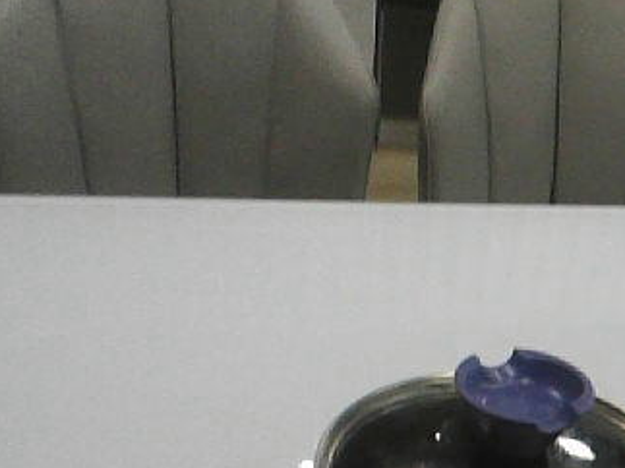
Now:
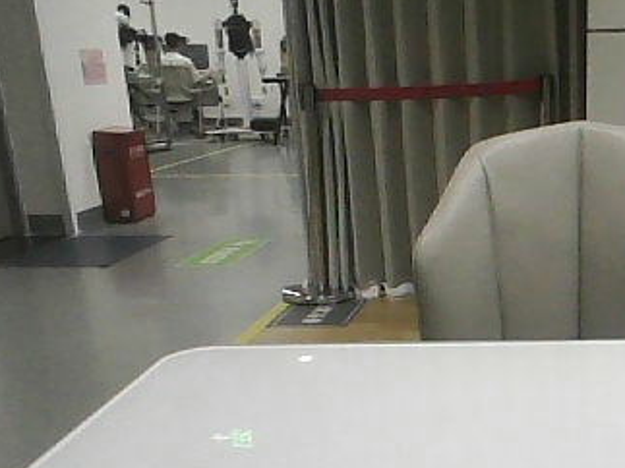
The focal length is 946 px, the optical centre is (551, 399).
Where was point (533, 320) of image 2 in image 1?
[119, 142]
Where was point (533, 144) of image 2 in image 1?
out of view
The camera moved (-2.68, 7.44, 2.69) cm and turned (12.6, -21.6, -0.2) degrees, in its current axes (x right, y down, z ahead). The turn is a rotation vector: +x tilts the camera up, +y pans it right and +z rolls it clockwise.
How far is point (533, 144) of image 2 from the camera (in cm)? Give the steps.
In image 1: out of view, so can't triangulate
Depth ≈ 135.5 cm
